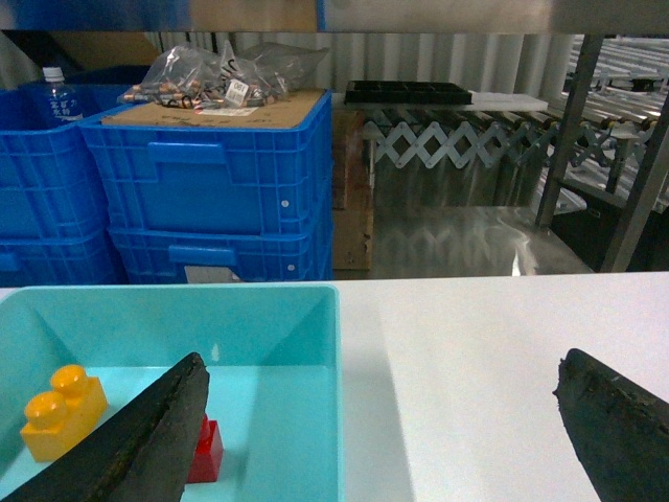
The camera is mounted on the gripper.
How big is the gap between the gripper tips and the red block in m? Answer in a sentence.
It's 0.278 m.
